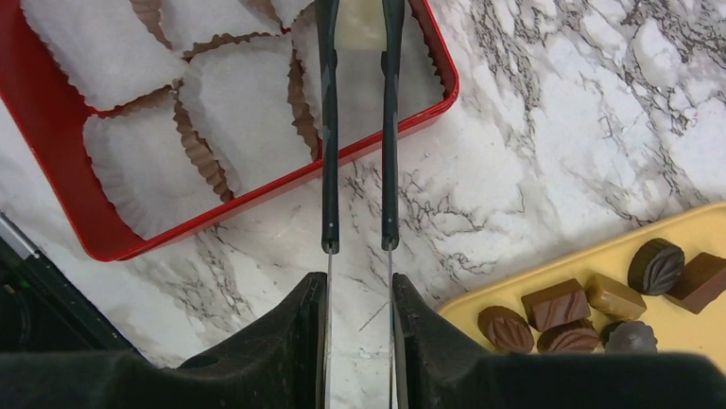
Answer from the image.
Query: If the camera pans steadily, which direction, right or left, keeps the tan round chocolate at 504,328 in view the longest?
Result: right
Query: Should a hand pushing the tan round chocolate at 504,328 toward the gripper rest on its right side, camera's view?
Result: yes
